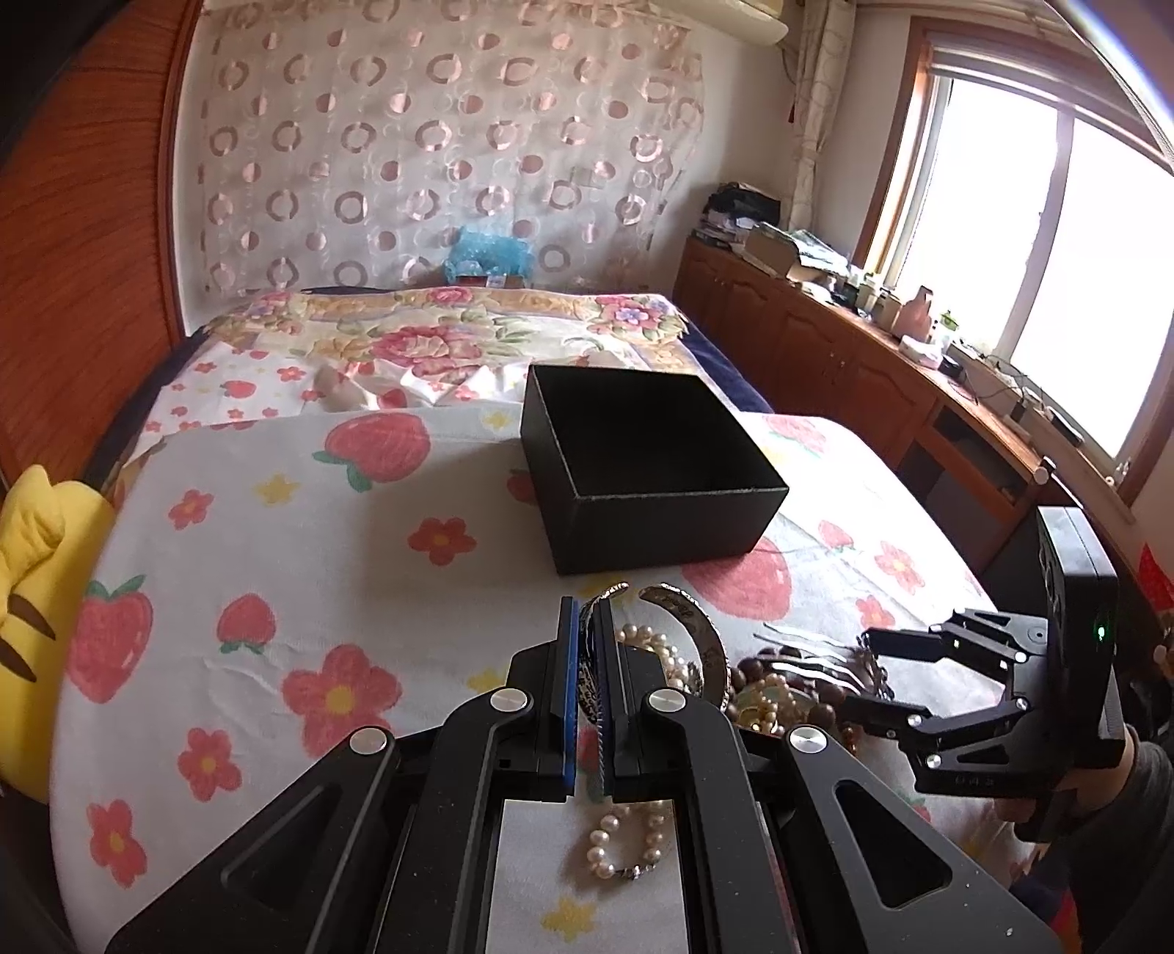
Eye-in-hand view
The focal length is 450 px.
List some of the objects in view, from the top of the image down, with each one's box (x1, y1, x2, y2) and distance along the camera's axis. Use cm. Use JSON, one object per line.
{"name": "blue plastic bag", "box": [444, 228, 533, 284], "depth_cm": 173.6}
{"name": "wooden cabinet", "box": [672, 240, 725, 336], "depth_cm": 198.9}
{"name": "wooden cabinet", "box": [709, 275, 774, 387], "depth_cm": 177.0}
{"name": "pink bottle", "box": [892, 286, 933, 342], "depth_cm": 119.8}
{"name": "floral bedspread", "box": [127, 287, 699, 462], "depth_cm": 81.4}
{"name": "wooden cabinet", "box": [759, 309, 845, 416], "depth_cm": 147.2}
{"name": "wooden cabinet", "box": [829, 339, 936, 469], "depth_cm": 120.0}
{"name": "black open box", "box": [521, 364, 788, 575], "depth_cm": 31.7}
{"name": "brown bead bracelet", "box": [725, 648, 860, 755], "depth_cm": 17.9}
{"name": "pearl bracelet", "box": [586, 800, 671, 880], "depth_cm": 14.9}

